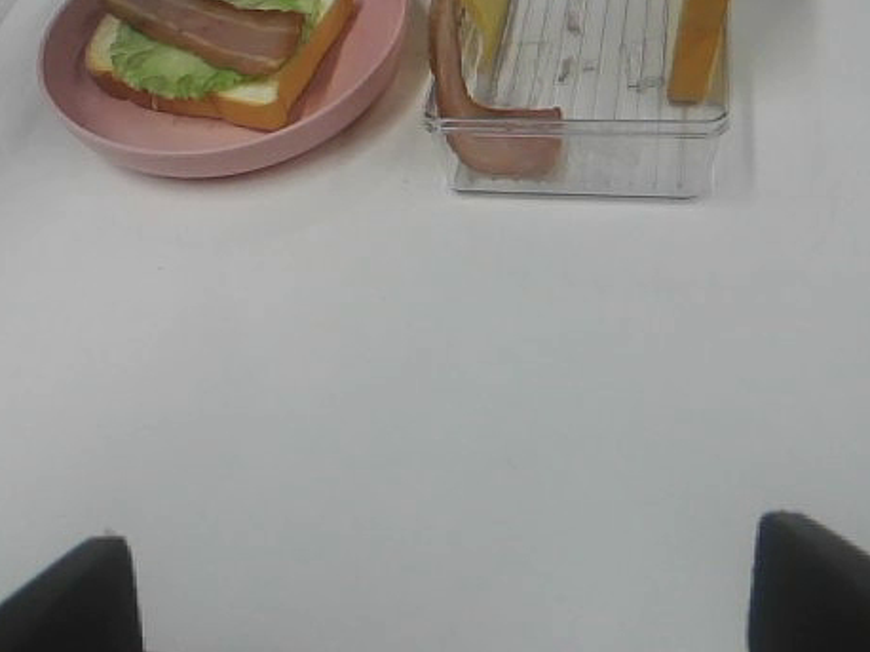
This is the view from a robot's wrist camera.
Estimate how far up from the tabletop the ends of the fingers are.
22 cm
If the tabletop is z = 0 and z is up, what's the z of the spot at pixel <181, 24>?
3 cm
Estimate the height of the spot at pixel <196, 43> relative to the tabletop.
3 cm
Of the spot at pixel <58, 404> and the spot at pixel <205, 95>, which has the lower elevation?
the spot at pixel <58, 404>
